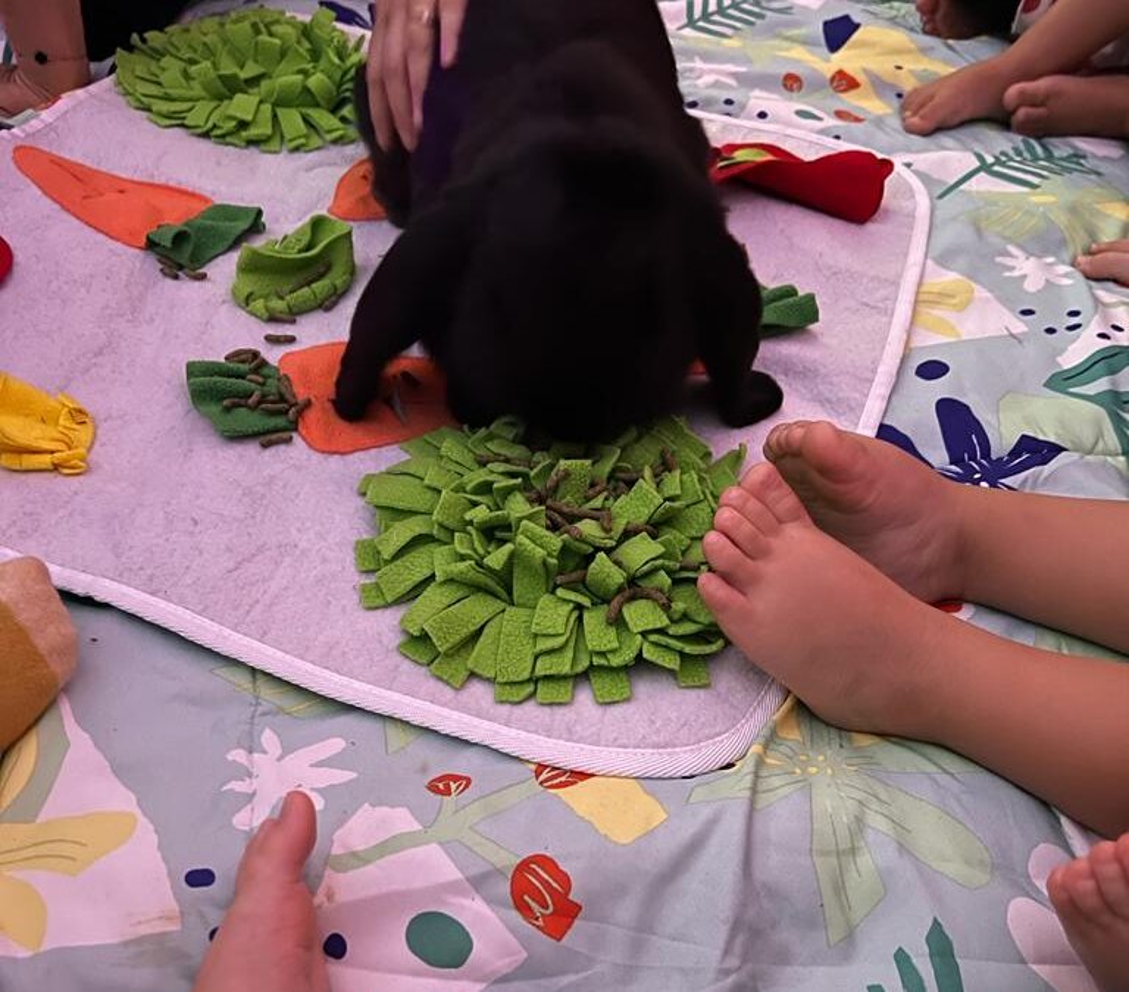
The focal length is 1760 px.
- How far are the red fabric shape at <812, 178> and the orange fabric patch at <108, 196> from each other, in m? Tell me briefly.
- Close to 0.51 metres.
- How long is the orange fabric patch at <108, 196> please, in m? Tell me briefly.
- That's around 0.14 metres.
